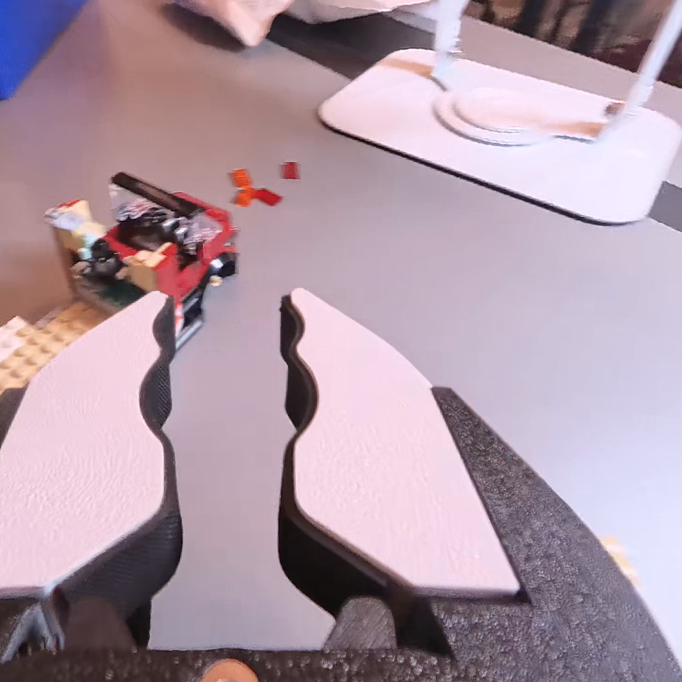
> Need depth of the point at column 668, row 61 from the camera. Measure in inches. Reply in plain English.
That's 66.3 in.
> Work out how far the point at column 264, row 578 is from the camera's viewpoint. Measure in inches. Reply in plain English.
I'd say 7.3 in.
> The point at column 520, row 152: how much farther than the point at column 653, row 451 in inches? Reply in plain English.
The point at column 520, row 152 is farther by 5.6 in.
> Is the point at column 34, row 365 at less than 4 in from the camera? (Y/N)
N
